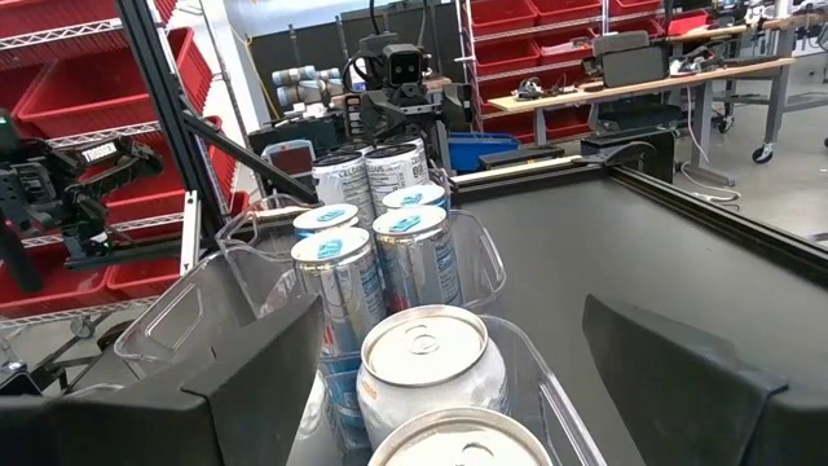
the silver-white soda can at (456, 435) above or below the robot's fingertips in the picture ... Below.
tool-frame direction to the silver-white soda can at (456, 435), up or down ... Down.
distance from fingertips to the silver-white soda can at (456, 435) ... 53 mm.
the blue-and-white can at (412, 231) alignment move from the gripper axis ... 13 mm left, then 40 mm down.
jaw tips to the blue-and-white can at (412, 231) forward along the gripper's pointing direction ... 166 mm.
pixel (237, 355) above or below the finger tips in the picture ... Below.
